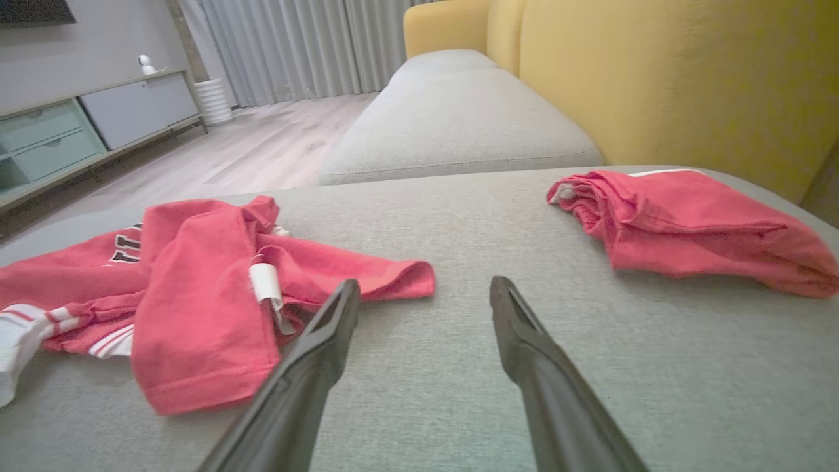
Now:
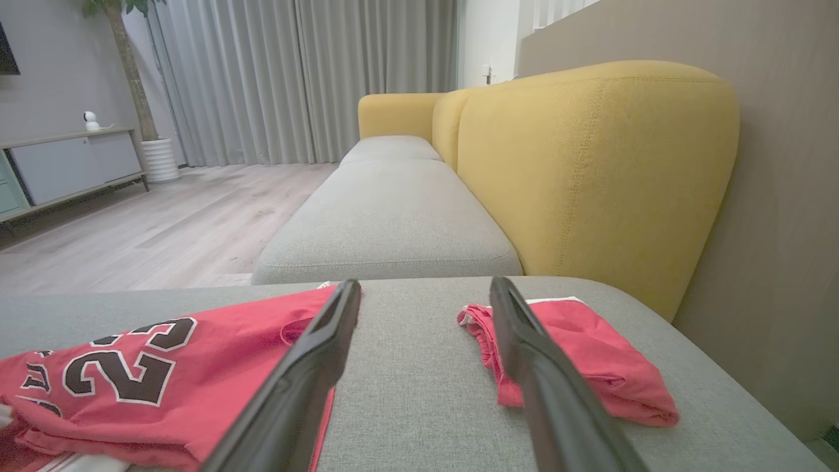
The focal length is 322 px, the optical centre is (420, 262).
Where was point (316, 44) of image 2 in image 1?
out of view
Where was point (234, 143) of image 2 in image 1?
[281, 79]
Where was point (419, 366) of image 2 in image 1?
[508, 238]
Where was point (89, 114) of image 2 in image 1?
[143, 58]
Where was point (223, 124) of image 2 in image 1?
[268, 59]
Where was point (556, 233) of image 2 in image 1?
[655, 117]
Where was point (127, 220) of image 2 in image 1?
[193, 160]
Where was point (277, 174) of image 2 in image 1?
[325, 108]
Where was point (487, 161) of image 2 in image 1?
[561, 53]
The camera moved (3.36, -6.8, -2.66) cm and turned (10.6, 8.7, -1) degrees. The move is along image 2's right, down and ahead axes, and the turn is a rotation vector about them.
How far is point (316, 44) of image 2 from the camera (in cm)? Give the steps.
Same point in image 1: out of view, so can't triangulate
Depth by eye ≈ 319.7 cm
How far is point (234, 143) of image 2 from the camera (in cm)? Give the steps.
Same point in image 1: (281, 79)
Lens distortion: small
Corrected for the turn = (281, 79) rotated by (-10.6, -8.7, 1) degrees = (237, 138)
Shift in y = 138 - 143 = -5 px, too small to triangulate
Depth by eye ≈ 355.6 cm
